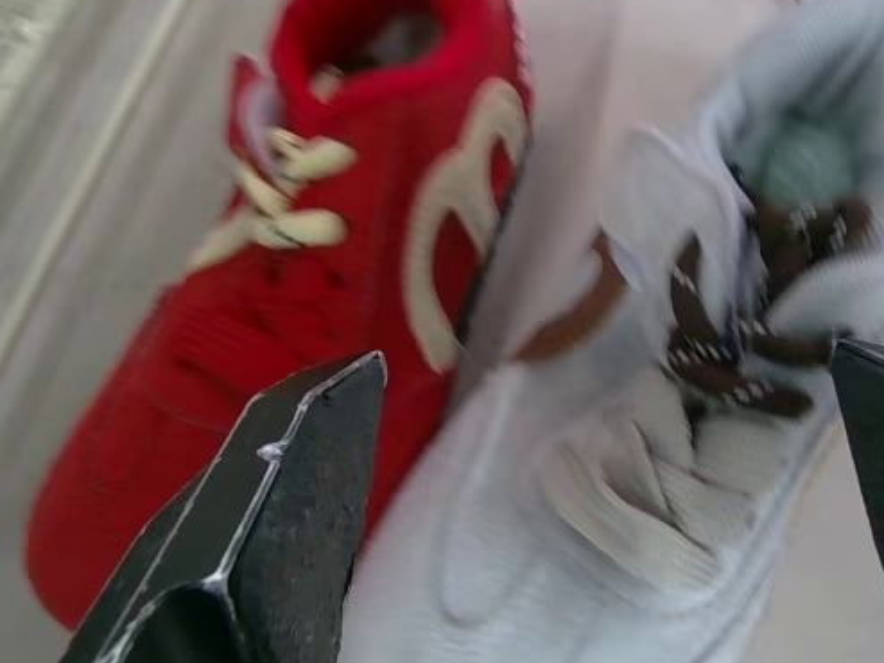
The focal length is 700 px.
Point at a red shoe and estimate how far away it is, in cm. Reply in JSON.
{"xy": [329, 328], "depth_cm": 13.6}
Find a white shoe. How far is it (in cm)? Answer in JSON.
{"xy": [651, 456], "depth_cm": 12.7}
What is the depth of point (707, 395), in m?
0.125
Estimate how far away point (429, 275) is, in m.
0.147
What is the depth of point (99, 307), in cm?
18.9
